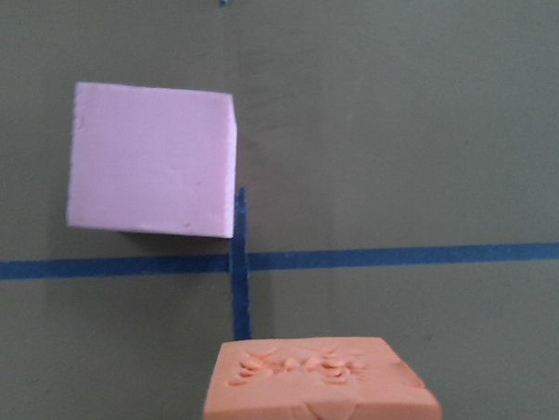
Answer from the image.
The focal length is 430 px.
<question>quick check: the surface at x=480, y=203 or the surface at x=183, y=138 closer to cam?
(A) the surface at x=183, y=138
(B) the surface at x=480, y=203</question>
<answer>(A) the surface at x=183, y=138</answer>
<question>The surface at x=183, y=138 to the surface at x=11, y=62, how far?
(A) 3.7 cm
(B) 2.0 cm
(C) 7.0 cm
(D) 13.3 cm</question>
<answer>(D) 13.3 cm</answer>
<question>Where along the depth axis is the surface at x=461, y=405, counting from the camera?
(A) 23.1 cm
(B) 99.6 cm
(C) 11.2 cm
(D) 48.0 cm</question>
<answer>(A) 23.1 cm</answer>
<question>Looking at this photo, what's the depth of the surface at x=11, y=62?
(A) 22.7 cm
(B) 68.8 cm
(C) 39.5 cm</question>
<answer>(A) 22.7 cm</answer>
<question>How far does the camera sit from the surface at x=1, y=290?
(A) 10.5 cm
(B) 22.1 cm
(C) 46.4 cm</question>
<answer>(B) 22.1 cm</answer>
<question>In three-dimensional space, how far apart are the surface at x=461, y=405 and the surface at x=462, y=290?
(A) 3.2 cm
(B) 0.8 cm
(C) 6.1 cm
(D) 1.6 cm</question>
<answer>(C) 6.1 cm</answer>
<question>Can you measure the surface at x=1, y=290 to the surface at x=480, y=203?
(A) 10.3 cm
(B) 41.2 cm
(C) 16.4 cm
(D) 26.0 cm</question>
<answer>(D) 26.0 cm</answer>
